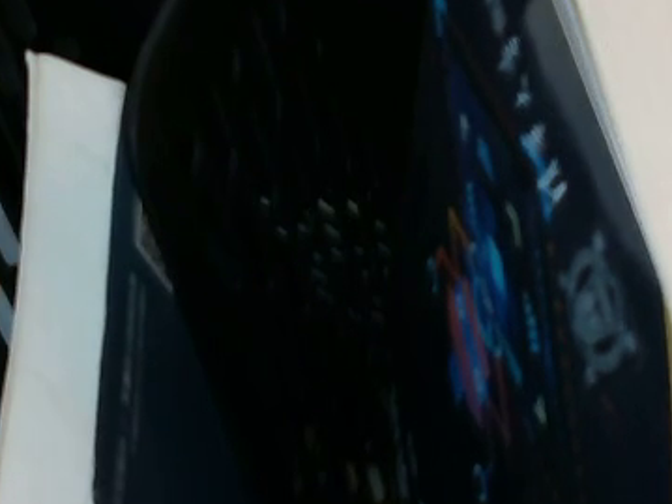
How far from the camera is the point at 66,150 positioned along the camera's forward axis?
21.1 cm

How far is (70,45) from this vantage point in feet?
1.084

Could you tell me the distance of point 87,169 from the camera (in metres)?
0.211

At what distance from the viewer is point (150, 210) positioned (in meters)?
0.217

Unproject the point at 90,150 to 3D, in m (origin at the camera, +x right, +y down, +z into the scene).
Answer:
(-0.046, -0.019, 0.213)

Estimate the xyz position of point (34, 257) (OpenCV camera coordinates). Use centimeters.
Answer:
(-5.3, 0.1, 19.8)

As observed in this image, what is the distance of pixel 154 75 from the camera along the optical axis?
221mm

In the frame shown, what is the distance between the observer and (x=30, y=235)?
7.86 inches

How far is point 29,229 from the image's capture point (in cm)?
20.0

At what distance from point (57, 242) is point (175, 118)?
0.042 m

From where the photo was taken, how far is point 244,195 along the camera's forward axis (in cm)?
26.5

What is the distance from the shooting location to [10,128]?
0.314 meters

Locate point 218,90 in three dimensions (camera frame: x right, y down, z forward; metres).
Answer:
(-0.026, -0.035, 0.251)
